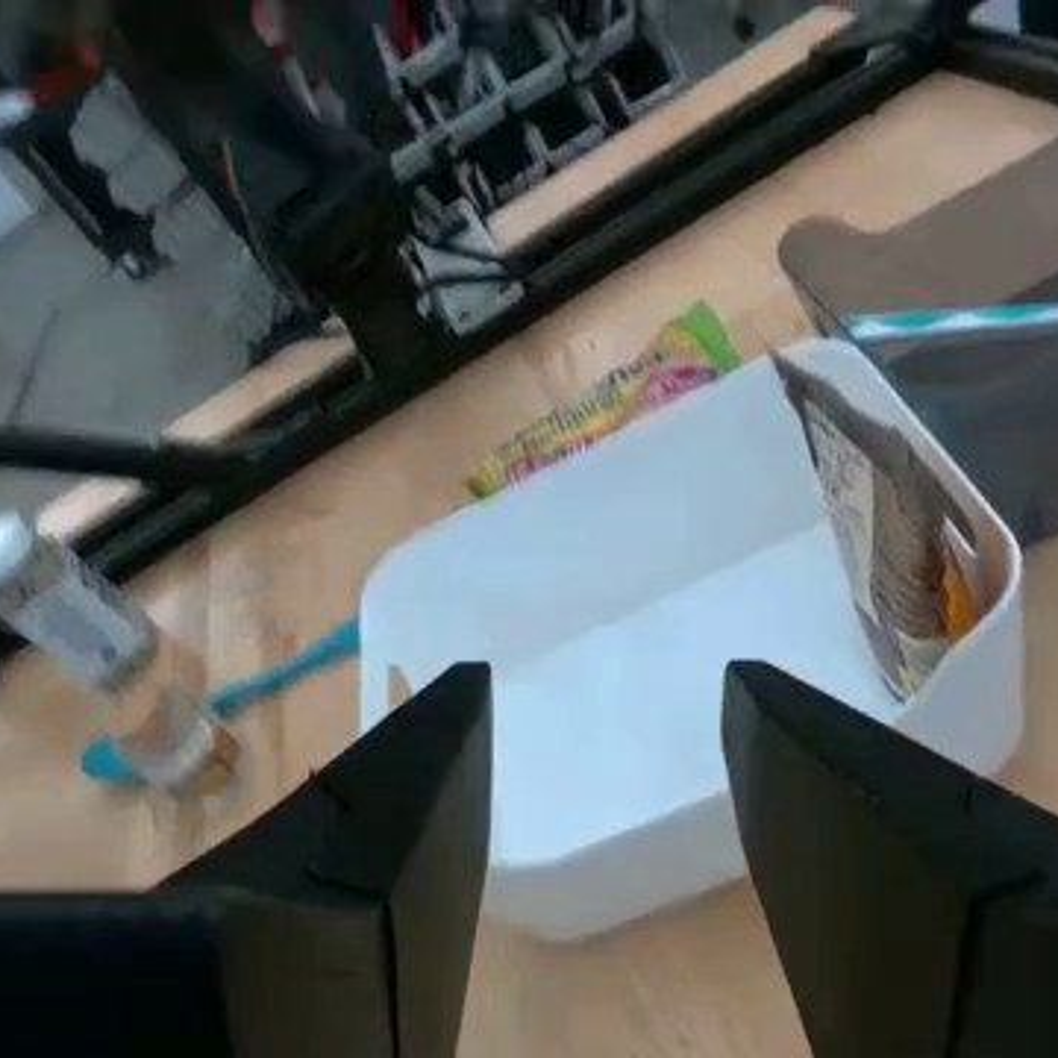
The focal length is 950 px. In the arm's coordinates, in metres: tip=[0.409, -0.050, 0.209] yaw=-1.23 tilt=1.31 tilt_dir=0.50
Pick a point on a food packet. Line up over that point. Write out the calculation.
Food packet: at (689, 357)
Spot straight below the gripper: below the image
Gap right in the image ≈ -0.001 m
Gap up in the image ≈ 0.328 m
Image right, in the arm's axes = (cos(yaw), sin(yaw)) = (cos(-1.23), sin(-1.23)) = (0.334, -0.942)
Image up, in the arm's axes = (-sin(yaw), cos(yaw)) = (0.942, 0.334)
Move = gap right · image right + gap up · image up = -0.001 · (0.334, -0.942) + 0.328 · (0.942, 0.334) = (0.309, 0.110) m
Target = tip + move = (0.409, -0.050) + (0.309, 0.110) = (0.718, 0.060) m
Distance to move = √(0.309² + 0.110²) = 0.328 m
Lined up before the move (within 0.02 m)? 0.328 ≥ 0.02, so no
